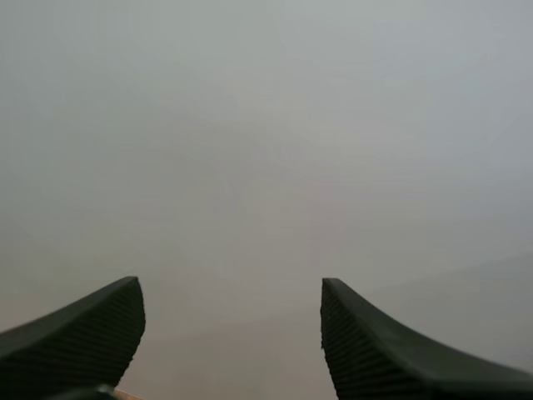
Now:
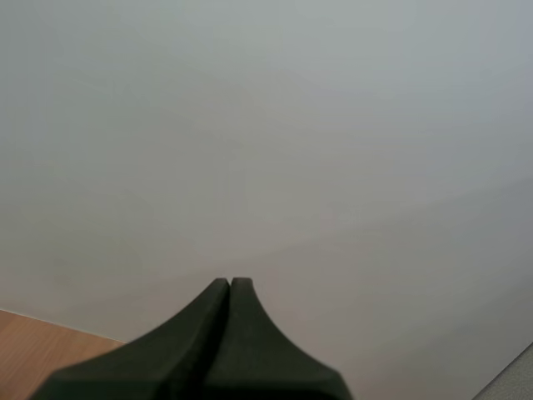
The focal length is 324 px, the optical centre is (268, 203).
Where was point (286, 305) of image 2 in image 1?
[300, 367]
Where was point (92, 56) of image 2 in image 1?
[143, 141]
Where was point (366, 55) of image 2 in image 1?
[372, 148]
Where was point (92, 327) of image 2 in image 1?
hidden
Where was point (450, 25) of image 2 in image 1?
[442, 127]
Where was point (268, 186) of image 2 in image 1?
[286, 253]
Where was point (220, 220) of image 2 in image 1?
[240, 282]
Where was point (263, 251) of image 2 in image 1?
[279, 312]
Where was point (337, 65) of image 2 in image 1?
[348, 155]
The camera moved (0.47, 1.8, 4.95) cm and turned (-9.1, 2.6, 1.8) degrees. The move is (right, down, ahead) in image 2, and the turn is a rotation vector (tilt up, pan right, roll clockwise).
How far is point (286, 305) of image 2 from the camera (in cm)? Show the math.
Same point in image 1: (300, 367)
Lens distortion: small
Corrected for the turn = (300, 367) rotated by (9.1, -2.6, -1.8) degrees = (288, 305)
Disparity in x = 288 - 286 = 2 px, too small to triangulate
Estimated depth: about 50.6 cm
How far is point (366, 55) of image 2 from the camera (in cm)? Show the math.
Same point in image 1: (372, 148)
Lens distortion: small
Corrected for the turn = (372, 148) rotated by (9.1, -2.6, -1.8) degrees = (357, 91)
Disparity in y = 91 - 55 = 36 px
Pixels from centre = 91 - 203 = -112 px
Depth = (focal length * move down - pixels from centre * move ahead) / disparity = (324 * 1.8 - (-112) * 4.95) / 36 = (583.2 - (-554.4)) / 36 = 1137.6 / 36 = 31.6 cm
